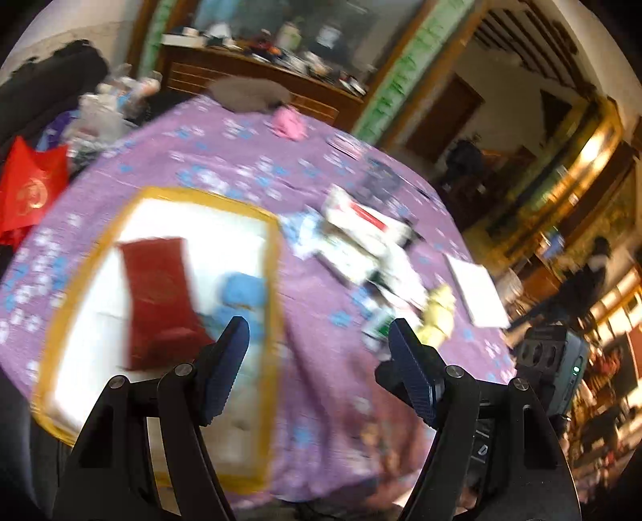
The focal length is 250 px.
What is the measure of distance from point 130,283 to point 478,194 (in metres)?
3.689

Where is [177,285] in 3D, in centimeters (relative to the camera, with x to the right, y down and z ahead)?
(-12.6, 2.0, 19.6)

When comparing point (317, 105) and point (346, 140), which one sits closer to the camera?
point (346, 140)

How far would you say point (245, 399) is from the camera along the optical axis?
18.4cm

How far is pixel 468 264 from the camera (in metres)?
0.566

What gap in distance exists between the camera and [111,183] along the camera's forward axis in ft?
0.806

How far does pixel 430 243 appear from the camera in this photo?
55.0 centimetres

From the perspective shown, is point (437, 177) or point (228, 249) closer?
point (228, 249)

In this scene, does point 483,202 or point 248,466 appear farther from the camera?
point 483,202

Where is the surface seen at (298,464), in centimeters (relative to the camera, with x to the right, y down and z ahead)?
(-1.7, 17.6, 16.1)

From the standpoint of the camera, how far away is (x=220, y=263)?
0.879ft

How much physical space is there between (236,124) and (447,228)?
2.132 feet

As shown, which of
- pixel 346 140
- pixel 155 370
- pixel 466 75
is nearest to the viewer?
pixel 155 370

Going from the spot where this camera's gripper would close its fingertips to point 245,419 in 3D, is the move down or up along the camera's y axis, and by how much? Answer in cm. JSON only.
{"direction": "down", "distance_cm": 9.7}

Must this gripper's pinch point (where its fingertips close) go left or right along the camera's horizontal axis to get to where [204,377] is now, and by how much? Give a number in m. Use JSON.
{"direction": "left", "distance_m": 0.038}

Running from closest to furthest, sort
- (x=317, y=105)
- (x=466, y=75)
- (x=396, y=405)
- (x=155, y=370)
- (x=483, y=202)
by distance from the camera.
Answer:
(x=155, y=370), (x=396, y=405), (x=317, y=105), (x=483, y=202), (x=466, y=75)

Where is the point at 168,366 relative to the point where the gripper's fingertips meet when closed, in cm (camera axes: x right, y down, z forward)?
(-11.0, 4.2, 1.6)

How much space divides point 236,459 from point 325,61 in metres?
1.542

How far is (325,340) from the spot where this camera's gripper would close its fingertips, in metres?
0.147

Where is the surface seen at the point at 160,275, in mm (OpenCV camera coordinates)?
(-144, 12, 193)

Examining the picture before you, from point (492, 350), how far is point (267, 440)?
1.575ft

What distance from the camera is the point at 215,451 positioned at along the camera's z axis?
0.140 metres

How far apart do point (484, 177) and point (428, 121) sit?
1.817 m

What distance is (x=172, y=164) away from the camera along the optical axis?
0.325 metres

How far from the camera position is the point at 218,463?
5.27 inches

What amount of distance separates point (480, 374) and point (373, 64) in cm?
150.1

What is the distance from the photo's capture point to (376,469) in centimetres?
17.8
